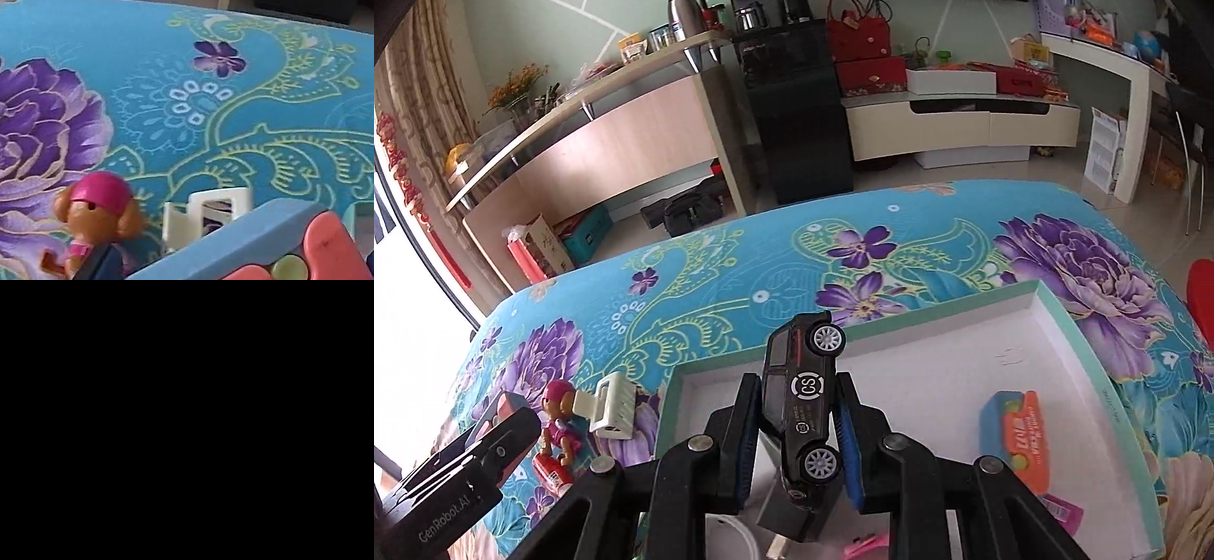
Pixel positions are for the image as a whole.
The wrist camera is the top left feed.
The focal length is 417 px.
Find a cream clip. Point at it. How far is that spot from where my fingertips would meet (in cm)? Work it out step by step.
Where the fingertips would meet: pixel (239, 246), depth ≈ 13.1 cm
Cream clip: pixel (209, 213), depth ≈ 21.8 cm
Forward = object depth - fingertip depth = 21.8 - 13.1 = 8.7 cm
Right of the fingertips ≈ -1.6 cm
Down from the fingertips ≈ 0.5 cm
Distance = √(forward² + right² + down²) = √(8.7² + (-1.6)² + 0.5²) = 8.9 cm
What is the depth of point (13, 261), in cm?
19.6
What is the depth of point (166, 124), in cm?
28.0
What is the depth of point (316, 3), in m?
1.25
